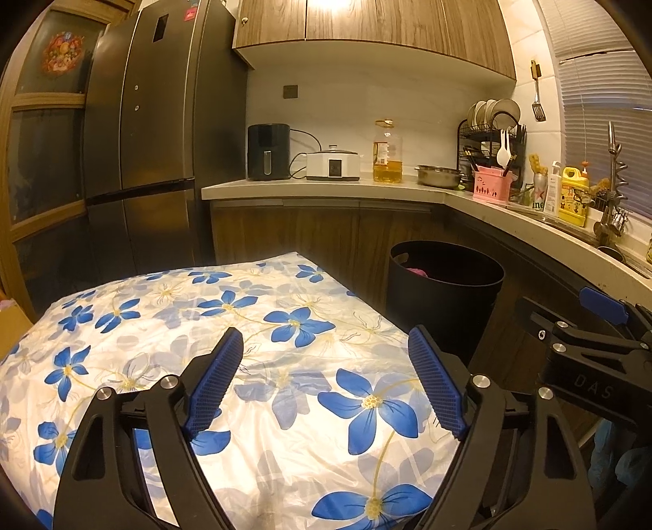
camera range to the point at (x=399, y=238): 984 mm
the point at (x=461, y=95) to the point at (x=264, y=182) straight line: 1356 mm
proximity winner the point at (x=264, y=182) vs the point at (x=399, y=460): the point at (x=399, y=460)
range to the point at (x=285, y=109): 1270 mm
